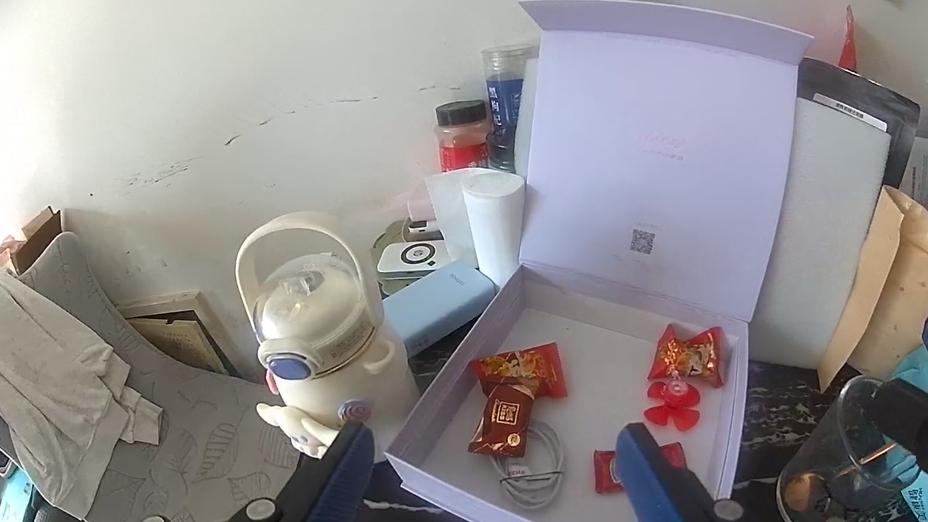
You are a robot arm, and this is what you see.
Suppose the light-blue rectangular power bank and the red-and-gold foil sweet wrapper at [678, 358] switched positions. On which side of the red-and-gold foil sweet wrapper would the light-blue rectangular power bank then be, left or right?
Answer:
Right.
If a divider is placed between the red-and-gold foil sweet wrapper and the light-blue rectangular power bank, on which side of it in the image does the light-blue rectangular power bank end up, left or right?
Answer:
Left.
